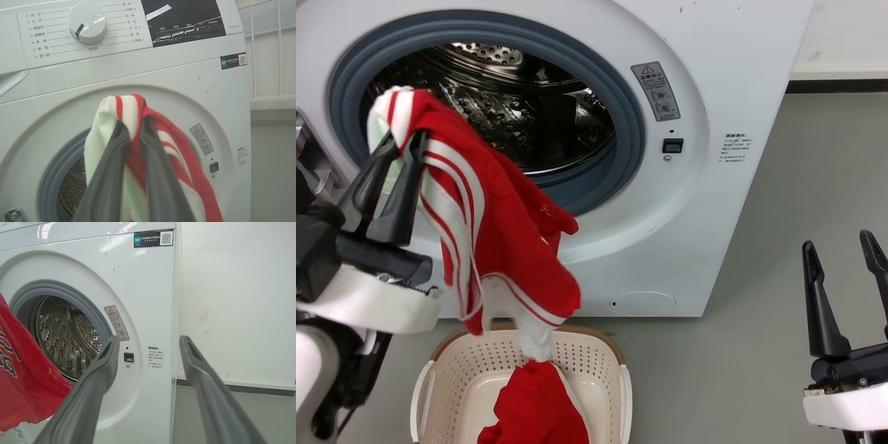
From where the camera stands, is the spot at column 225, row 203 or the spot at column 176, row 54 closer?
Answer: the spot at column 176, row 54
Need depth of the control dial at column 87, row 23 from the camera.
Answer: around 20.8 centimeters
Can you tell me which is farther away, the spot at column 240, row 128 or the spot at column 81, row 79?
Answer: the spot at column 240, row 128
